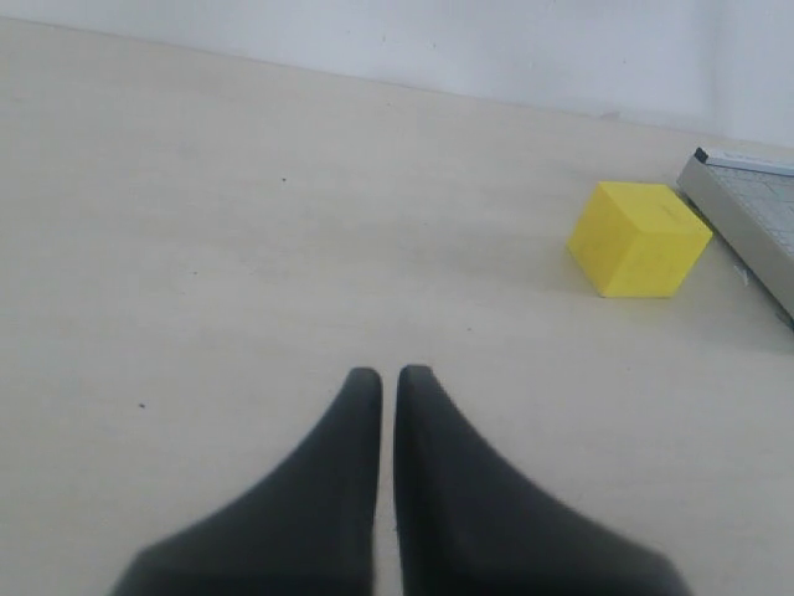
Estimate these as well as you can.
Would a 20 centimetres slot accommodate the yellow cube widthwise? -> Yes
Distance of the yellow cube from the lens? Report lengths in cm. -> 41.2
